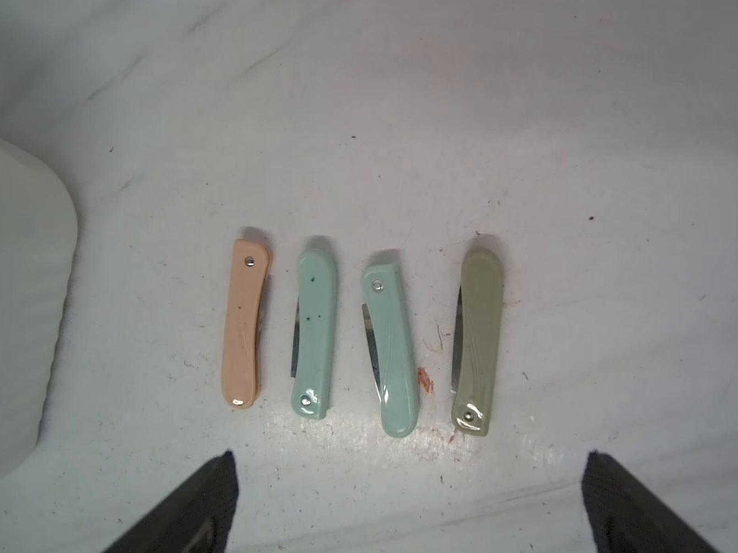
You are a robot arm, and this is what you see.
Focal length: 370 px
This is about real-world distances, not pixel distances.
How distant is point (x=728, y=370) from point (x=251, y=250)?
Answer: It comes to 26.7 cm.
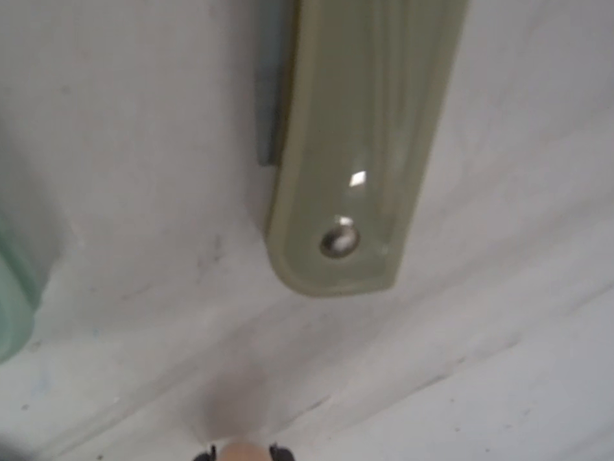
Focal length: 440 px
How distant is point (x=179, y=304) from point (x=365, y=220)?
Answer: It comes to 3.3 cm.
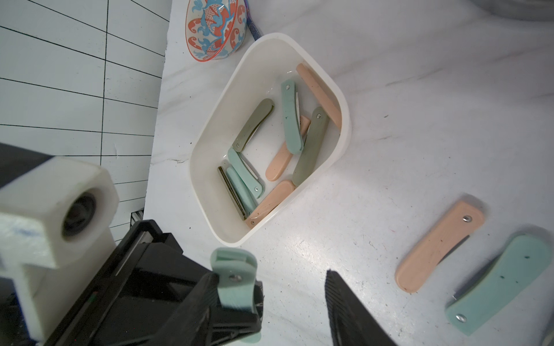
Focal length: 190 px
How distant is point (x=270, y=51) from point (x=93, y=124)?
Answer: It comes to 50.5 cm.
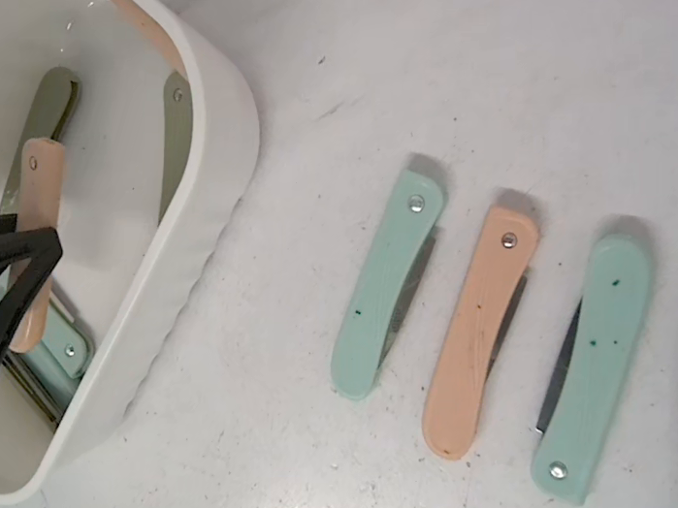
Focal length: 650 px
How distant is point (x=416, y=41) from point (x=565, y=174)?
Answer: It comes to 8.0 cm.
